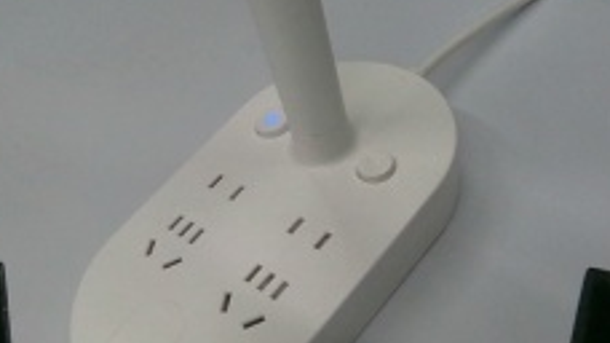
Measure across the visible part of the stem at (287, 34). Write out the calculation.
Actual span ≈ 2.0 cm
Opposite edges: (262, 43), (323, 23)
Span in the image = √((323 - 262)² + (43 - 23)²) = 64 px
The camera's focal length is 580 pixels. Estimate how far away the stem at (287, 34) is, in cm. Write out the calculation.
Depth = focal length · actual span / span in the image = 580 · 2.0 / 64 = 18.1 cm
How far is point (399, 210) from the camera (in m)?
0.205
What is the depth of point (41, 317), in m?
0.271
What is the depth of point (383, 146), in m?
0.224
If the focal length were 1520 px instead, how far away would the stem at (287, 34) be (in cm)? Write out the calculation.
Depth = focal length · actual span / span in the image = 1520 · 2.0 / 64 = 47.5 cm
